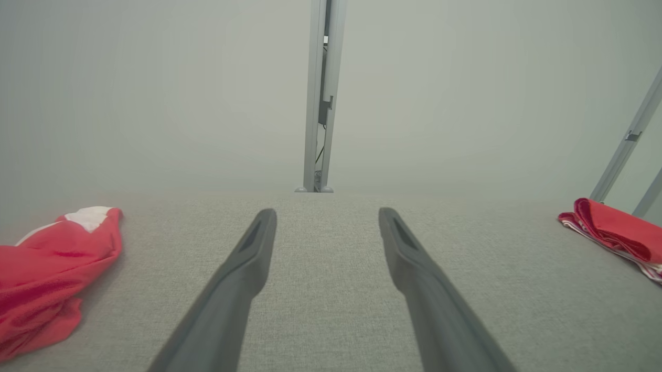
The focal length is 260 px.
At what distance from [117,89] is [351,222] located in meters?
0.638

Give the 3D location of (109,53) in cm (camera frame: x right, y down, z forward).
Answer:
(-49.2, -29.6, 56.0)

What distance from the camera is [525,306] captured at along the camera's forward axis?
25.5cm

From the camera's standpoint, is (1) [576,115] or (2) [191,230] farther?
(1) [576,115]

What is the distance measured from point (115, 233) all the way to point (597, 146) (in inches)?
49.41

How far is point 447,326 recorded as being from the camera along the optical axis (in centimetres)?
5.8

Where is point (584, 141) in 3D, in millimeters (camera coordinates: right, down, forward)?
(821, -146, 797)

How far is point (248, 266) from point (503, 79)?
2.824ft

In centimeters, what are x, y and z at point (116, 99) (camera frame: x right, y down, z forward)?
(-50.7, -20.6, 59.8)

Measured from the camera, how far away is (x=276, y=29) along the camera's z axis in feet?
1.939

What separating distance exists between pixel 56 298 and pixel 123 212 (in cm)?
18.4

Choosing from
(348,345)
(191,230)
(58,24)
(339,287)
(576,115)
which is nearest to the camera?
(348,345)

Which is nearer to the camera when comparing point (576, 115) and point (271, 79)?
point (271, 79)

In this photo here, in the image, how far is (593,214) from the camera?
0.378m

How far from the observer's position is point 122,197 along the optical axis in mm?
376

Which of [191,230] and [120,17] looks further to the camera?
[120,17]

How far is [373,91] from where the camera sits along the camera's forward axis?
0.680 meters

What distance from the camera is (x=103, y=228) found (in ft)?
0.873

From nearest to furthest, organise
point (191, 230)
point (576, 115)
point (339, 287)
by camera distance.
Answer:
1. point (339, 287)
2. point (191, 230)
3. point (576, 115)

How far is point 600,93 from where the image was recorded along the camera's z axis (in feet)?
2.417

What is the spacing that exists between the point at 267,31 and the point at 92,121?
1.565 feet

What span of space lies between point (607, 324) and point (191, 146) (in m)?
0.810

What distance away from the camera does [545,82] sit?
0.712m
